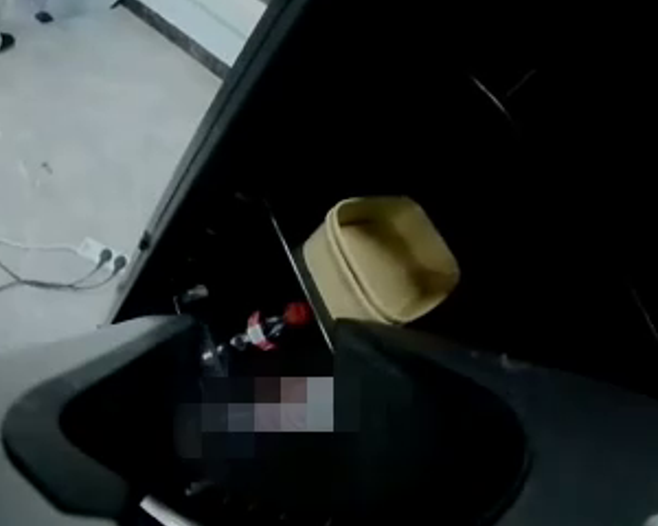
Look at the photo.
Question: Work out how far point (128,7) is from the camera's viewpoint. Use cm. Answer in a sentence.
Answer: From the viewpoint of this photo, point (128,7) is 115.1 cm away.

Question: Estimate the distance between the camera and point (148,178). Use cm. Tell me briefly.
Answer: The scene depth at point (148,178) is 94.0 cm.

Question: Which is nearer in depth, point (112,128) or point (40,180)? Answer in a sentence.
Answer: Of point (112,128) and point (40,180), nearest the camera position is point (40,180).

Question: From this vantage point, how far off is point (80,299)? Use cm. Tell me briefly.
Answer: The depth of point (80,299) is 69.5 cm.

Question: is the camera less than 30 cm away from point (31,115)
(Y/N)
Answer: N

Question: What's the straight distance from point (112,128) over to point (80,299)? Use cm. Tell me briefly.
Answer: Point (112,128) and point (80,299) are 61.4 cm apart.

